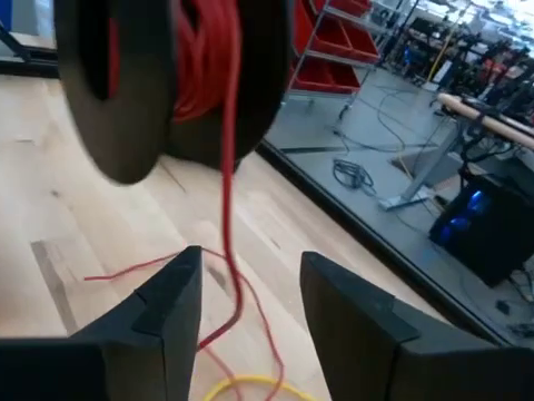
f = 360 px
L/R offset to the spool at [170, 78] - Left: 20 mm.
